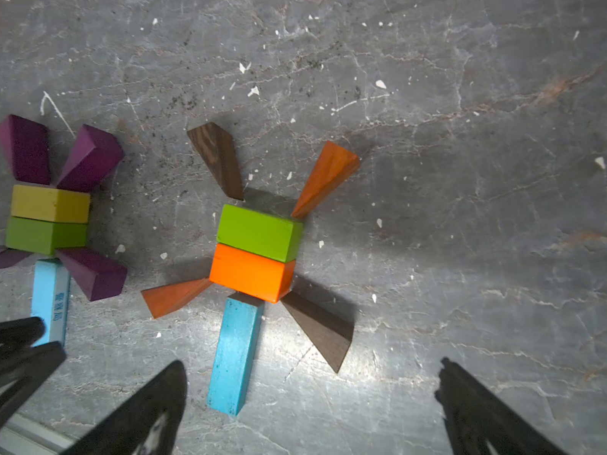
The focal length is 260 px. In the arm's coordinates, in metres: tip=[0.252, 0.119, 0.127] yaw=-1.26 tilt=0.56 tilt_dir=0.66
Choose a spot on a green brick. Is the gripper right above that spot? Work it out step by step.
Green brick: at (266, 235)
Going straight down, the gripper lands at: (348, 302)
Gap right in the picture: about -0.059 m
Gap up in the picture: about 0.051 m
Picture right, in the arm's axes = (cos(yaw), sin(yaw)) = (cos(-1.26), sin(-1.26)) = (0.306, -0.952)
Picture up, in the arm's axes = (-sin(yaw), cos(yaw)) = (0.952, 0.306)
Move = gap right * picture right + gap up * picture up = -0.059 * (0.306, -0.952) + 0.051 * (0.952, 0.306) = (0.030, 0.072) m
Goal = tip + move = (0.252, 0.119) + (0.030, 0.072) = (0.282, 0.191) m
Distance to move = sqrt(0.030^2 + 0.072^2) = 0.078 m
Lined up (within 0.02 m)? 0.078 >= 0.02, so no
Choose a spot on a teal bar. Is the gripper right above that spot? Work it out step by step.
Teal bar: at (243, 306)
Going straight down, the gripper lands at: (348, 302)
Gap right in the picture: about -0.086 m
Gap up in the picture: about -0.005 m
Picture right, in the arm's axes = (cos(yaw), sin(yaw)) = (cos(-1.26), sin(-1.26)) = (0.306, -0.952)
Picture up, in the arm's axes = (-sin(yaw), cos(yaw)) = (0.952, 0.306)
Move = gap right * picture right + gap up * picture up = -0.086 * (0.306, -0.952) + (-0.005) * (0.952, 0.306) = (-0.031, 0.080) m
Goal = tip + move = (0.252, 0.119) + (-0.031, 0.080) = (0.221, 0.199) m
Distance to move = sqrt((-0.031)^2 + 0.080^2) = 0.086 m
Lined up (within 0.02 m)? 0.086 >= 0.02, so no
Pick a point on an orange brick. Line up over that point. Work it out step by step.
Orange brick: at (253, 275)
Going straight down, the gripper lands at: (348, 302)
Gap right in the picture: about -0.071 m
Gap up in the picture: about 0.022 m
Picture right, in the arm's axes = (cos(yaw), sin(yaw)) = (cos(-1.26), sin(-1.26)) = (0.306, -0.952)
Picture up, in the arm's axes = (-sin(yaw), cos(yaw)) = (0.952, 0.306)
Move = gap right * picture right + gap up * picture up = -0.071 * (0.306, -0.952) + 0.022 * (0.952, 0.306) = (-0.001, 0.074) m
Goal = tip + move = (0.252, 0.119) + (-0.001, 0.074) = (0.251, 0.193) m
Distance to move = sqrt((-0.001)^2 + 0.074^2) = 0.074 m
Lined up already (within 0.02 m)? 0.074 >= 0.02, so no
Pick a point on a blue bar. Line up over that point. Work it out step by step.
Blue bar: at (50, 297)
Going straight down, the gripper lands at: (348, 302)
Gap right in the picture: about -0.299 m
Gap up in the picture: about -0.009 m
Picture right, in the arm's axes = (cos(yaw), sin(yaw)) = (cos(-1.26), sin(-1.26)) = (0.306, -0.952)
Picture up, in the arm's axes = (-sin(yaw), cos(yaw)) = (0.952, 0.306)
Move = gap right * picture right + gap up * picture up = -0.299 * (0.306, -0.952) + (-0.009) * (0.952, 0.306) = (-0.100, 0.282) m
Goal = tip + move = (0.252, 0.119) + (-0.100, 0.282) = (0.152, 0.401) m
Distance to move = sqrt((-0.100)^2 + 0.282^2) = 0.299 m
Lined up already (within 0.02 m)? 0.299 >= 0.02, so no
